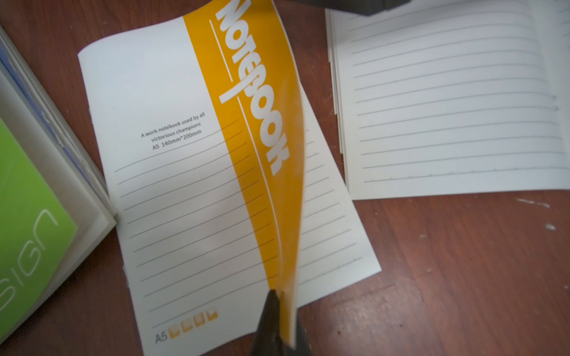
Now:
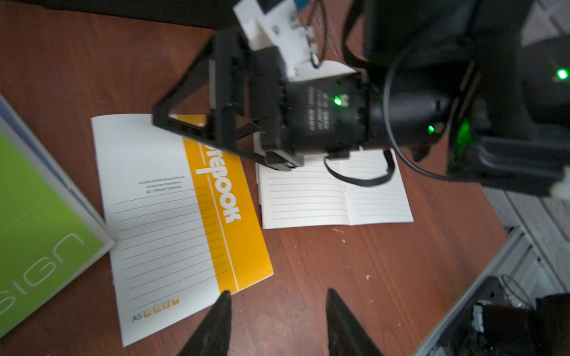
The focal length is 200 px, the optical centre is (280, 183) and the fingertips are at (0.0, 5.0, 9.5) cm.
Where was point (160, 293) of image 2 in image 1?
[189, 301]
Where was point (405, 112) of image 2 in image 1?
out of view
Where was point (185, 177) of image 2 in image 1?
[205, 114]
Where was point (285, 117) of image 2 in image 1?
out of view
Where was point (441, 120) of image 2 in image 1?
out of view
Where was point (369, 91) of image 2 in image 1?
out of view
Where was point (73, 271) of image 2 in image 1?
[60, 263]
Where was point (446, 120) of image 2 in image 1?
out of view
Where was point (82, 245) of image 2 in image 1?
[57, 226]
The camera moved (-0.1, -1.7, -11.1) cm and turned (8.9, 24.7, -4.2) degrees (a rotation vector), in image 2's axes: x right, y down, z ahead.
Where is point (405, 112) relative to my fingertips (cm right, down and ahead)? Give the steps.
Same point in image 1: out of view, so can't triangulate
Estimated depth ≈ 13.6 cm
Right of the camera ≈ 8.5 cm
Down from the camera ≈ -4.5 cm
Offset = (right, down, depth) - fingertips = (8.5, -4.5, 13.6) - (0.0, 5.0, 9.5) = (8.5, -9.5, 4.1) cm
Would closing now pinch that exact spot? no
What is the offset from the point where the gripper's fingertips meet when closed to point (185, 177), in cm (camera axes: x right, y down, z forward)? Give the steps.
Same point in image 1: (205, 114)
Lens distortion: small
Without the rotation = (205, 114) rotated by (-8.9, -24.7, 4.2) degrees = (93, 122)
Disparity in x = 93 - 185 = -92 px
Pixels from centre = 93 - 280 = -187 px
Depth = (focal length × move right - pixels from centre × move ahead) / disparity = (200 × (-0.1) - (-187) × (-11.1)) / (-92) = (-20 - 2075.7) / (-92) = -2095.7 / (-92) = 22.8 cm
Right of the camera = (x - centre x) × depth / focal length = (185 - 280) × 22.8 / 200 = -10.8 cm
Down from the camera = (y - centre y) × depth / focal length = (177 - 183) × 22.8 / 200 = -0.7 cm
Offset = (right, down, depth) - fingertips = (-10.8, -0.7, 22.8) - (0.0, 5.0, 9.5) = (-10.8, -5.7, 13.3) cm
Would closing now pinch that exact spot? no
